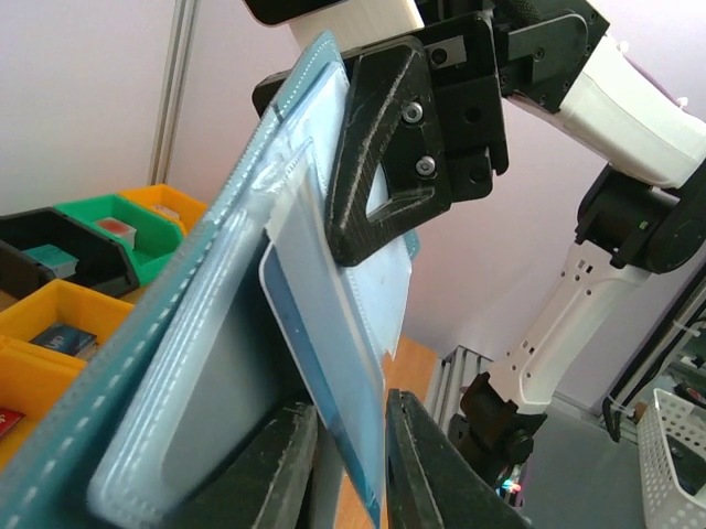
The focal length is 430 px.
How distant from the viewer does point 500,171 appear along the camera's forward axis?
180mm

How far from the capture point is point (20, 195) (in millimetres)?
670

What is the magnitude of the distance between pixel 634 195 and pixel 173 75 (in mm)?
803

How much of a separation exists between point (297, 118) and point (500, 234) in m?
0.706

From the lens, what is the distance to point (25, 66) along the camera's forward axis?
596 millimetres

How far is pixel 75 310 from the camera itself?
20.34 inches

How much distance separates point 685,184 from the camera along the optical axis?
1.173 ft

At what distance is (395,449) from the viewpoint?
74mm

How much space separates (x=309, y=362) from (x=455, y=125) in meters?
0.117

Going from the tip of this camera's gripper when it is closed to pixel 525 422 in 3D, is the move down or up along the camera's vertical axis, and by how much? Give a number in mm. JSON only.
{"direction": "down", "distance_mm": 145}

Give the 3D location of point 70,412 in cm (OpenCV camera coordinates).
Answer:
(-3.5, 1.9, 5.4)

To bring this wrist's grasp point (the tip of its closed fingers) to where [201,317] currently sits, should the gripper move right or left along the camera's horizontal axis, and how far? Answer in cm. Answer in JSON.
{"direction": "left", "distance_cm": 2.4}

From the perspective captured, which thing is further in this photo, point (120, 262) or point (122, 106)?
point (122, 106)

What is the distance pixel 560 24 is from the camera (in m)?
0.223

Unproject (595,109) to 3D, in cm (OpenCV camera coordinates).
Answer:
(16.5, -10.2, 28.8)

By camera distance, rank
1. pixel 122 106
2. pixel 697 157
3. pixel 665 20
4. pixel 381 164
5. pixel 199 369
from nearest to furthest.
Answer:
pixel 199 369 → pixel 381 164 → pixel 697 157 → pixel 665 20 → pixel 122 106

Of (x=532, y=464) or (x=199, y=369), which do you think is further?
(x=532, y=464)

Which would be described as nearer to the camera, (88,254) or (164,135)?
(88,254)

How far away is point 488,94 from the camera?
6.34 inches

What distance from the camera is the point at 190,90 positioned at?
2.794 ft

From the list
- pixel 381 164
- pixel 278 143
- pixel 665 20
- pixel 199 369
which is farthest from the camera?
pixel 665 20

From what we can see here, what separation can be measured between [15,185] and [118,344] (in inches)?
30.60

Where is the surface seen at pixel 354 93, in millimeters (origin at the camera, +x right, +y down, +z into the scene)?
(2, -53, 135)

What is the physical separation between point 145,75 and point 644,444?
1078 millimetres

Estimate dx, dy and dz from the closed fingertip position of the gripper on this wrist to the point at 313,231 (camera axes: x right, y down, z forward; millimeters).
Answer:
(-9, -41, 10)

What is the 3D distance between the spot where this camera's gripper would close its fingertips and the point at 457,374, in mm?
715
